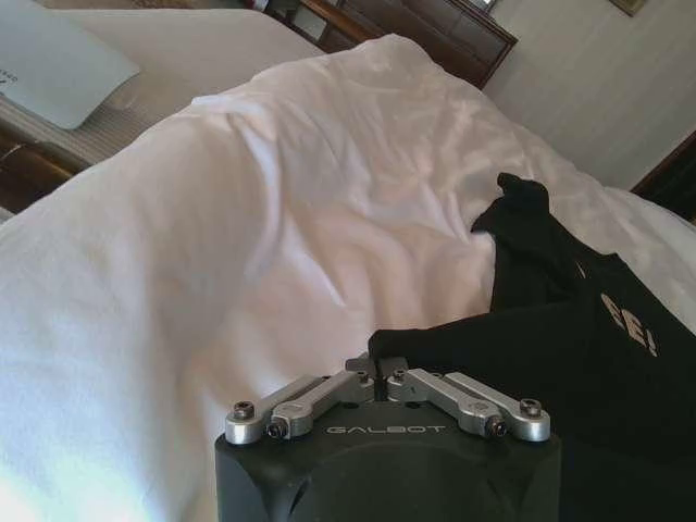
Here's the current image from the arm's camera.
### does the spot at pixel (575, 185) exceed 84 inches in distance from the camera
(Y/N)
N

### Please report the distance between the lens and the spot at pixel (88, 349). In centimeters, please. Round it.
Roughly 16 centimeters from the viewpoint.

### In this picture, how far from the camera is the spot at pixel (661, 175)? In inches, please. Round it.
Looks like 127 inches.

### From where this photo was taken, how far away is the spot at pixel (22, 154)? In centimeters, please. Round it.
About 28 centimeters from the camera.

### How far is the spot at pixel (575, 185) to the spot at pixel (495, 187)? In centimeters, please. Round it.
Straight line: 61 centimeters.

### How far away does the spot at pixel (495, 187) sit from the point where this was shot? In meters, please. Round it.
It's roughly 0.70 meters from the lens.

